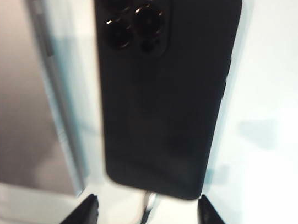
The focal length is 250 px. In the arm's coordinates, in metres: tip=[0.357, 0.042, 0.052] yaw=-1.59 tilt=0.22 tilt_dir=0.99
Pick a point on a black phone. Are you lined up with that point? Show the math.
Black phone: pixel (163, 86)
Spot straight below the gripper: (182, 118)
Gap right in the image ≈ -0.012 m
Gap up in the image ≈ 0.021 m
Image right, in the arm's axes = (cos(yaw), sin(yaw)) = (cos(-1.59), sin(-1.59)) = (-0.019, -1.000)
Image up, in the arm's axes = (-sin(yaw), cos(yaw)) = (1.000, -0.019)
Move = gap right × image right + gap up × image up = -0.012 × (-0.019, -1.000) + 0.021 × (1.000, -0.019) = (0.021, 0.012) m
Target = tip + move = (0.357, 0.042) + (0.021, 0.012) = (0.378, 0.054) m
Length of the move = √(0.021² + 0.012²) = 0.024 m
Lined up (within 0.02 m)? 0.024 ≥ 0.02, so no
